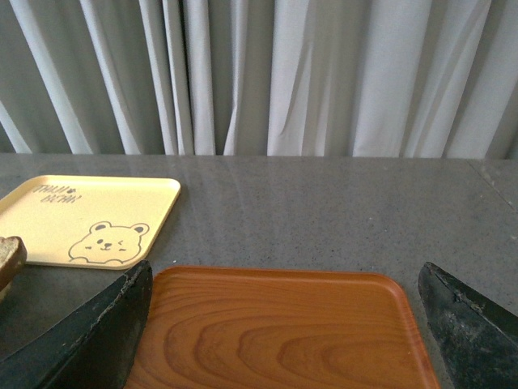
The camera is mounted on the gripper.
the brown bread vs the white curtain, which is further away The white curtain
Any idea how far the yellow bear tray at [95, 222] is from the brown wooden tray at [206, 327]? 28.1 centimetres
